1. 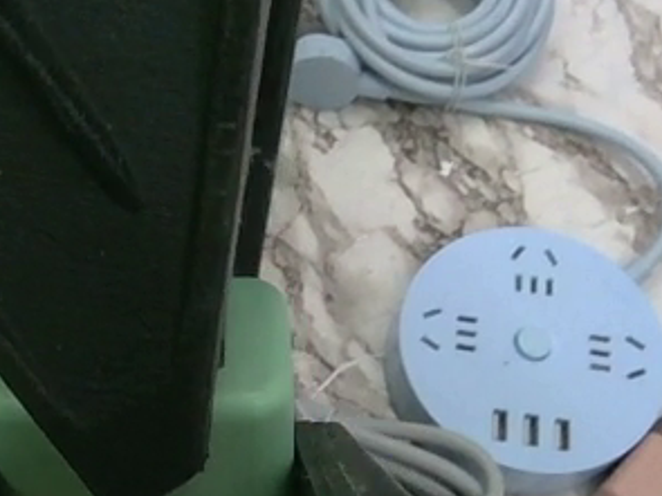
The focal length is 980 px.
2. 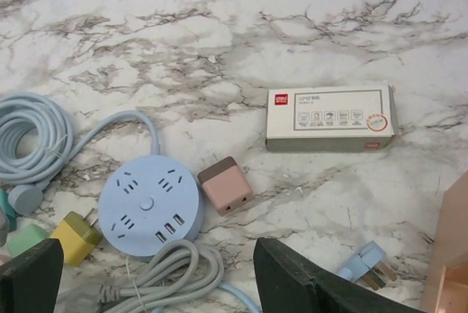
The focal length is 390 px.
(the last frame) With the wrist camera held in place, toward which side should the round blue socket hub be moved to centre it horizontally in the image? Right
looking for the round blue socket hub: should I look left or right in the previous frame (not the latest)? Right
